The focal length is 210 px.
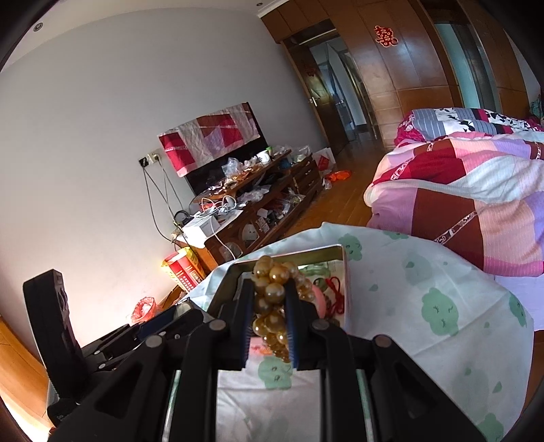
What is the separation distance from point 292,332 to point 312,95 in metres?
3.332

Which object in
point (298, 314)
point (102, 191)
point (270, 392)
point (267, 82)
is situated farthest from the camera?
point (267, 82)

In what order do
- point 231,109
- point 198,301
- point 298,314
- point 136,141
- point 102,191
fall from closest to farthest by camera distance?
point 298,314 → point 198,301 → point 102,191 → point 136,141 → point 231,109

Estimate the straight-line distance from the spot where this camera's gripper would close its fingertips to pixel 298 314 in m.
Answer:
0.048

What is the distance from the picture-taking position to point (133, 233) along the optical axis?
127.8cm

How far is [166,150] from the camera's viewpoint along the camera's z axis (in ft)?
4.038

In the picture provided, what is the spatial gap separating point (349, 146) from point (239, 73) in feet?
7.341

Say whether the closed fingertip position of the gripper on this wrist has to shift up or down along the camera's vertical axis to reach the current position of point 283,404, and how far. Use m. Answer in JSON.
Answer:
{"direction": "down", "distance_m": 0.152}

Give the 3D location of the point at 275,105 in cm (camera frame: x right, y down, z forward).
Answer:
(11.7, -150.3, 215.2)

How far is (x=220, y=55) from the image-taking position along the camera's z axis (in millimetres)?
1610

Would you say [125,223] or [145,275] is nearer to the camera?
[125,223]

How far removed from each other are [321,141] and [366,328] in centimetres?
305.3

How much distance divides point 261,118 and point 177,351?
231.7 cm

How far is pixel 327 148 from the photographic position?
2.615 meters

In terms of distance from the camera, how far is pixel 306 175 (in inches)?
74.36

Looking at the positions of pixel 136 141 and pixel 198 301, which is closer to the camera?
pixel 198 301

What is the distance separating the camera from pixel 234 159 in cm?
154.3

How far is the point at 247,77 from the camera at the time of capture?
6.114 ft

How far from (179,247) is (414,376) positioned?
1605mm

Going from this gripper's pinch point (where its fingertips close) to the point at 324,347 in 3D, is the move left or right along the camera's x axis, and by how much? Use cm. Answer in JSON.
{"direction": "right", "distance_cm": 2.0}

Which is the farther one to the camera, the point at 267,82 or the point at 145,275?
the point at 267,82

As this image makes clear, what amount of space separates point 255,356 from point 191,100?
1.918 metres

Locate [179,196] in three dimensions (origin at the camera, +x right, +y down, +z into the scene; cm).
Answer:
(-66.4, -27.1, 149.2)

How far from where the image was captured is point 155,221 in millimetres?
1381

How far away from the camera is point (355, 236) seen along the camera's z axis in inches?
13.55

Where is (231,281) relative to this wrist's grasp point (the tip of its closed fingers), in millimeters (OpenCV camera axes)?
(-61, 50, 228)

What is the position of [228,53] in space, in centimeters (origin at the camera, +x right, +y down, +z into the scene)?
(-41.3, -200.1, 168.0)
